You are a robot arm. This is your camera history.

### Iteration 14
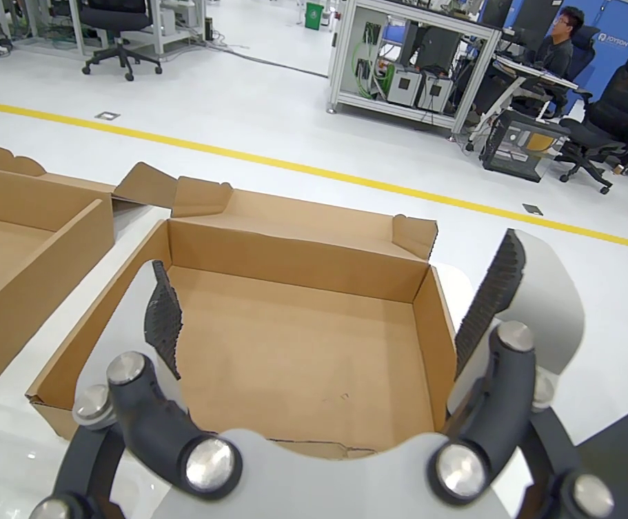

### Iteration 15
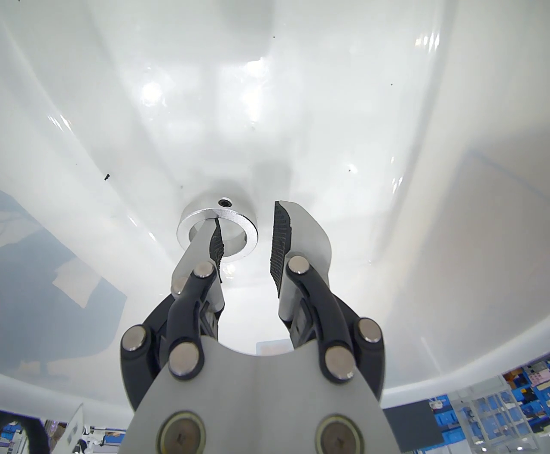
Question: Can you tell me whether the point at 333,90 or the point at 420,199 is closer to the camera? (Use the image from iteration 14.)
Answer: The point at 420,199

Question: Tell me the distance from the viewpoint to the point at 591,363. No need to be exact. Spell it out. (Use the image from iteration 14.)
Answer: One hundred thirty-two centimetres

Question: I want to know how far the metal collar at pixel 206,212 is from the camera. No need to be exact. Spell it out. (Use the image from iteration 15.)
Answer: Eleven centimetres

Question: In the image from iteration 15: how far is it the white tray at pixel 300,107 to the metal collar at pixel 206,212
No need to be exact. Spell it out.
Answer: Seven centimetres

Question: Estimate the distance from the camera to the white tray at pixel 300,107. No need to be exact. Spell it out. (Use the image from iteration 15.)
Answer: Ten centimetres

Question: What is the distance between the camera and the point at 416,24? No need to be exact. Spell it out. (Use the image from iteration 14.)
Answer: Two hundred sixty centimetres

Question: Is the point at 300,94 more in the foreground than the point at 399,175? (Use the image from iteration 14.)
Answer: No

